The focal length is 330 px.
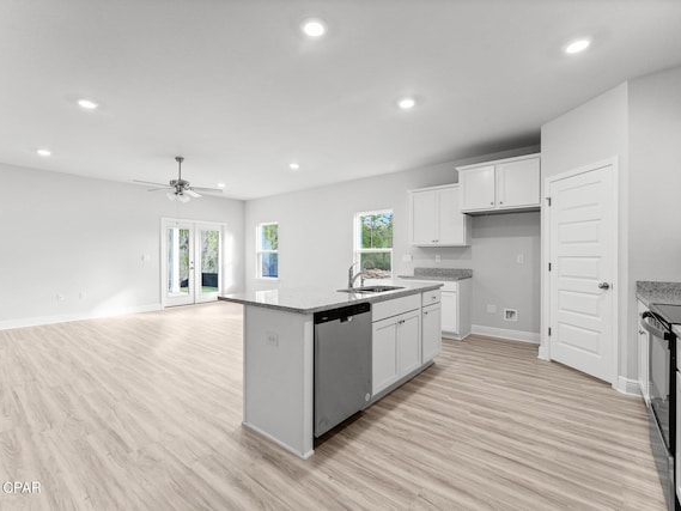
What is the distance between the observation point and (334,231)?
6.88 meters

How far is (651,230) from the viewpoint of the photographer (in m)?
2.79

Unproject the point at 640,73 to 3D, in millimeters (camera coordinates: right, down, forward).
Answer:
(2492, -1511, 2743)

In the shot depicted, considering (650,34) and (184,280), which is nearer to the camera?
(650,34)

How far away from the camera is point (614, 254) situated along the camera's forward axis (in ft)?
9.72

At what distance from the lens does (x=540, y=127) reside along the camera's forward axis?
12.6 feet

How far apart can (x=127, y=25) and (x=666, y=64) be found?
13.0ft

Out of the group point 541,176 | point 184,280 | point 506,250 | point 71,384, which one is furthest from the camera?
point 184,280

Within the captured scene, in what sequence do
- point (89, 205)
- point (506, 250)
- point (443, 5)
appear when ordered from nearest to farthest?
point (443, 5)
point (506, 250)
point (89, 205)

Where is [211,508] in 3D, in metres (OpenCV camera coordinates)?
(-0.63, 1.23, 1.59)

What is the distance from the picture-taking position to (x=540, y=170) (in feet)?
13.1

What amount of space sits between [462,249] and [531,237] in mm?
967

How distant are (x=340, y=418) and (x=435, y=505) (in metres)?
0.80

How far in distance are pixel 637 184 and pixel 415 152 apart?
2626 mm

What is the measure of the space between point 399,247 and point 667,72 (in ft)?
12.6

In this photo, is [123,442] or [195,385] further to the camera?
[195,385]

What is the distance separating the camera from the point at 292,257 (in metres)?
7.72

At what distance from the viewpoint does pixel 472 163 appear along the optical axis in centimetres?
504

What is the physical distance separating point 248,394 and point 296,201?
575 centimetres

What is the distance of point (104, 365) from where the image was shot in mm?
3596

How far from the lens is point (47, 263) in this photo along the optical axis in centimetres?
567

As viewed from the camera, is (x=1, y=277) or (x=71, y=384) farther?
(x=1, y=277)

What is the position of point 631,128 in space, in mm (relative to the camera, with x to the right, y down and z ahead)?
(2506, -1094, 2848)
